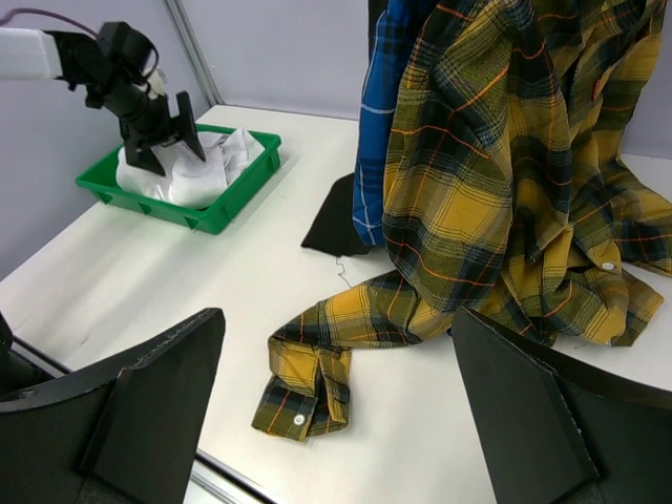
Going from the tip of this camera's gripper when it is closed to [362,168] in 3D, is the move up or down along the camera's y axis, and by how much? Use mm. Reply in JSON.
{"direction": "up", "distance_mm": 101}

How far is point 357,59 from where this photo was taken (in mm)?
841

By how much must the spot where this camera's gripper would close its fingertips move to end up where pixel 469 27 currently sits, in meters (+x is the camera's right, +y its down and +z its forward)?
(0.082, -0.160, 0.101)

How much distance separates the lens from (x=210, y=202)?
2.496ft

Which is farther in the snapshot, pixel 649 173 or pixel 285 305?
pixel 649 173

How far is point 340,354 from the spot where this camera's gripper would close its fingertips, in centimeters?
39.5

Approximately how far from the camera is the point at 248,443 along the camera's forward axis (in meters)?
0.480

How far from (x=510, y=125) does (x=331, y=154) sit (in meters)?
0.563

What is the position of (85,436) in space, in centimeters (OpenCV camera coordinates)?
(-4.3, 3.1, 6.9)

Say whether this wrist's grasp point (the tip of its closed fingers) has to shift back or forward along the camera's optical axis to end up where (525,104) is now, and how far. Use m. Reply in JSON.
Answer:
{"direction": "forward", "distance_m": 0.154}

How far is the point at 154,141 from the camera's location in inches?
26.83

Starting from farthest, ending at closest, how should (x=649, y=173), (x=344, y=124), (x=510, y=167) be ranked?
(x=344, y=124) → (x=649, y=173) → (x=510, y=167)

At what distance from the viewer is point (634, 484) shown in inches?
2.40

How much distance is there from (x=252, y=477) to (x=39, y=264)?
61.7 centimetres

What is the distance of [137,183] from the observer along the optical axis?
0.780 m

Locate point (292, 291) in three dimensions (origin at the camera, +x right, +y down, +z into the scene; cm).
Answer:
(-7.2, 5.2, 62.1)

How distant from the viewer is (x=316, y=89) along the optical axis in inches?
37.41

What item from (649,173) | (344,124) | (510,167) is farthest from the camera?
(344,124)

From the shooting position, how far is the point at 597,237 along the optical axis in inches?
19.54

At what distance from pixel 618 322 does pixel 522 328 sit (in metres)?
0.099

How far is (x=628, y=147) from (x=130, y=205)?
3.029 ft

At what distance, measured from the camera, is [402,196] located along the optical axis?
0.371 meters

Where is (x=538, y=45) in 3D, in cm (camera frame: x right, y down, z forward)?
(12.7, -13.5, 26.1)

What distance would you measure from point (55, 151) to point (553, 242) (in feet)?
2.981

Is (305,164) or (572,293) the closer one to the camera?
(572,293)

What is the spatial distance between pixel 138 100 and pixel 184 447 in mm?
648
